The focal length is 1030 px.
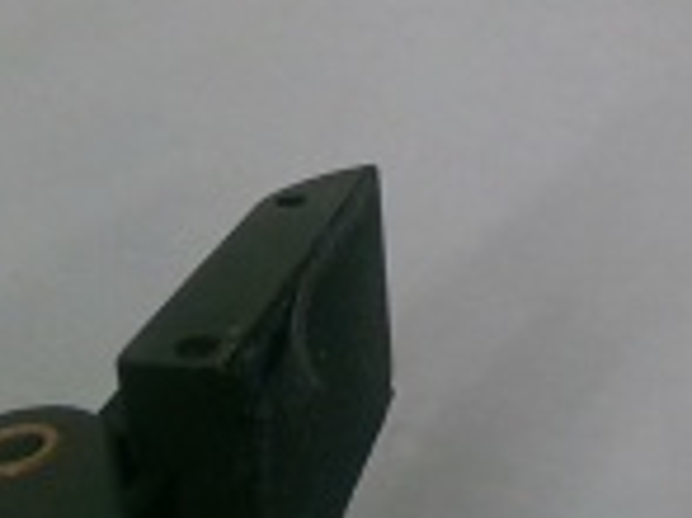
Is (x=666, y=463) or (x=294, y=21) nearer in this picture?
(x=666, y=463)

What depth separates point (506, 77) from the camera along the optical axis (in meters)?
0.18

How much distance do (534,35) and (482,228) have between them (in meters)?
0.04

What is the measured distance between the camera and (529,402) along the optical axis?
15.2 centimetres

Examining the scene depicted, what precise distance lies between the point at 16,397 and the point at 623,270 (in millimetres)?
89

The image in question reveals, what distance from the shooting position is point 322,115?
0.17 metres

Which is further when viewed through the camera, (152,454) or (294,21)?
(294,21)

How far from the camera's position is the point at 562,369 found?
0.505 ft

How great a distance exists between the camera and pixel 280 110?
170mm

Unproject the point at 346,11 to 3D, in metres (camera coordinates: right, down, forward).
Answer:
(0.001, -0.042, 0.180)

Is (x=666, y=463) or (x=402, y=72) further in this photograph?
(x=402, y=72)

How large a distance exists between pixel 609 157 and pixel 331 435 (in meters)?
0.10

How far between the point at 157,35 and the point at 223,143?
0.02m

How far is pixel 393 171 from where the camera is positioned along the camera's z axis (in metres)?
0.17

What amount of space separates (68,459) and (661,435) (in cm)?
10.1

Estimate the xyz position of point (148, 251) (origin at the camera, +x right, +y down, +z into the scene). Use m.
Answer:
(-0.027, -0.001, 0.159)

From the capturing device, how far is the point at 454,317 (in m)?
0.16

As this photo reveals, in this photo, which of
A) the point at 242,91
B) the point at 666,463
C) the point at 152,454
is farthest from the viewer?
the point at 242,91

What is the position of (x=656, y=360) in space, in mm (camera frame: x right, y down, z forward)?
(48, 16, 155)

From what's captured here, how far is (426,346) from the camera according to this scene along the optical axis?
155mm

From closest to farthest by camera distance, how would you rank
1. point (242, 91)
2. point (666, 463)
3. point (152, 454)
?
1. point (152, 454)
2. point (666, 463)
3. point (242, 91)

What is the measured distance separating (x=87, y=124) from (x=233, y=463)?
0.341 ft

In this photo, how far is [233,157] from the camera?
0.546ft
